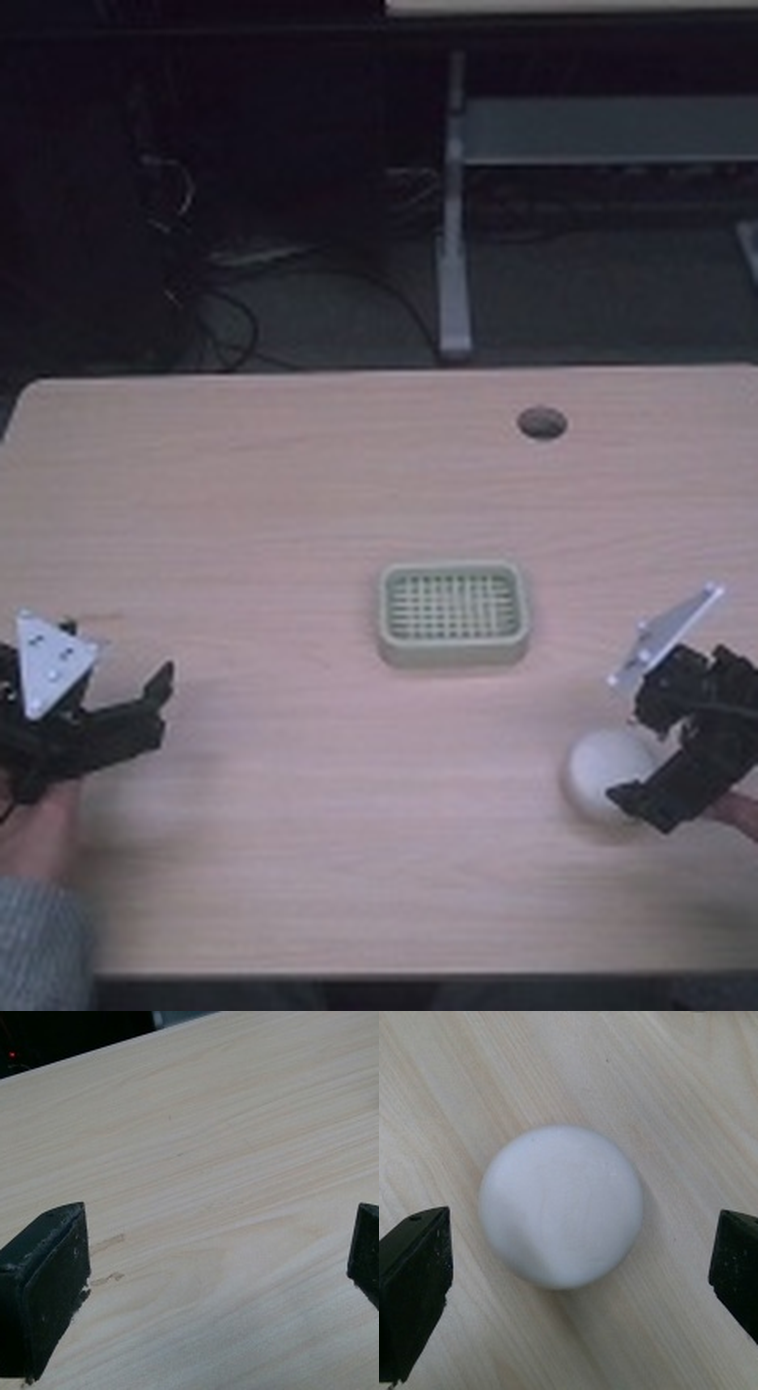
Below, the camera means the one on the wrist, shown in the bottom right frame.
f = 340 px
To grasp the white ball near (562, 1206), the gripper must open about 6.1 cm.
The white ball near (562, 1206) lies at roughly 12.8 cm from the camera.
